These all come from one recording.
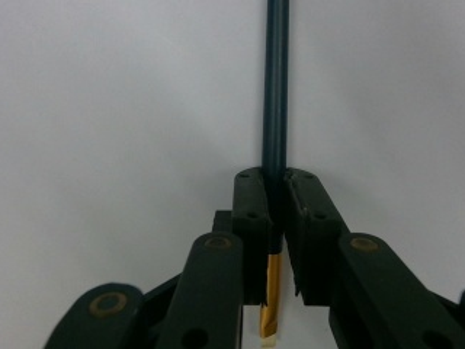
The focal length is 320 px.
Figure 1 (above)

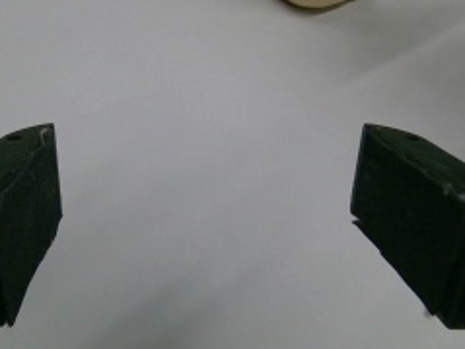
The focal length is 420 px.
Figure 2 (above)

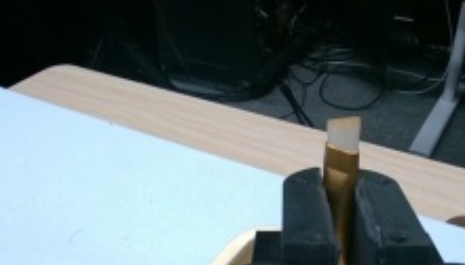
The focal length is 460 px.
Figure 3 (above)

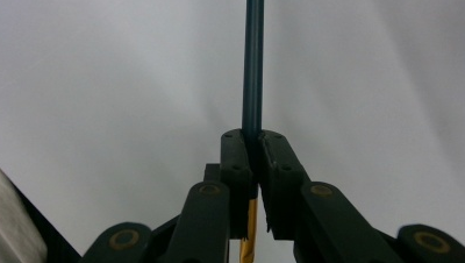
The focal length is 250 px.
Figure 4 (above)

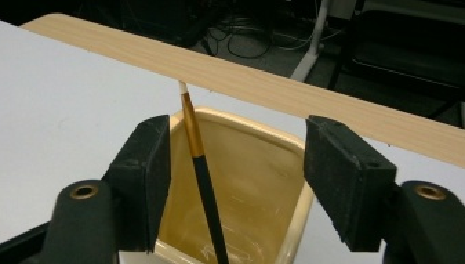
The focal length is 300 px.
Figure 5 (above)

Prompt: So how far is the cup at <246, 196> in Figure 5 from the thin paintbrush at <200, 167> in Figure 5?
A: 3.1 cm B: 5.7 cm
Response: B

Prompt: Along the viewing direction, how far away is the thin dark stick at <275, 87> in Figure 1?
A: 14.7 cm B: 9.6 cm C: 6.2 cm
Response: B

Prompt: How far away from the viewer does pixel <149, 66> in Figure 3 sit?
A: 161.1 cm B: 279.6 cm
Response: A

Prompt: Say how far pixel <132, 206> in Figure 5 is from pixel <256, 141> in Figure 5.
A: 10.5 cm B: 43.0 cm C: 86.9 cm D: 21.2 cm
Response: A

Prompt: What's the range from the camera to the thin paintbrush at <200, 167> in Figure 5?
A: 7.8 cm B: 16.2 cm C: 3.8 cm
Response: B

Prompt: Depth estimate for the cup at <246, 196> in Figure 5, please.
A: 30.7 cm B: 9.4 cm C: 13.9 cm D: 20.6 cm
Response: D

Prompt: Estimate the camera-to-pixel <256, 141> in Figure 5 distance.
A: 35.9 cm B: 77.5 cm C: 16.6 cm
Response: C

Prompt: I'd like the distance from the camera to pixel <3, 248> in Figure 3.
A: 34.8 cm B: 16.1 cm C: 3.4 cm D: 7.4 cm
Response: A

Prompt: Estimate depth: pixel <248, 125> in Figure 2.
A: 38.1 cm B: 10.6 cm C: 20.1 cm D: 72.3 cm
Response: C

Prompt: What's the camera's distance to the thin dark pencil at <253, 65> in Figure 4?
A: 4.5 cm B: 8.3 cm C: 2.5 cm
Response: B

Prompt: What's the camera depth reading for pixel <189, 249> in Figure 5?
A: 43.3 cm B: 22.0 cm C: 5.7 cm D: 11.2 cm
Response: B

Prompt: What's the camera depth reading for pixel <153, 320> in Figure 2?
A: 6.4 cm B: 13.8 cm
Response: B

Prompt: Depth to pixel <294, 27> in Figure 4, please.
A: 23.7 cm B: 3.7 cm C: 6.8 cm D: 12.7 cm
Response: D

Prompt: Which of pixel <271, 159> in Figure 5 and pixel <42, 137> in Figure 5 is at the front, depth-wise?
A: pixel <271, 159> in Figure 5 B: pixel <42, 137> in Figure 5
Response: A

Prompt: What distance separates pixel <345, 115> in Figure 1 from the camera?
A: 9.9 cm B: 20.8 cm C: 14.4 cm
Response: A

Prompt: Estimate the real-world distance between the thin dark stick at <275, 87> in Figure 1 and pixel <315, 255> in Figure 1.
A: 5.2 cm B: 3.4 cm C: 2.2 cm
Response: A

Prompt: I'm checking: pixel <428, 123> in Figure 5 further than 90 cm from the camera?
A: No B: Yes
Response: A

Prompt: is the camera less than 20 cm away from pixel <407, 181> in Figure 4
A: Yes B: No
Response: A

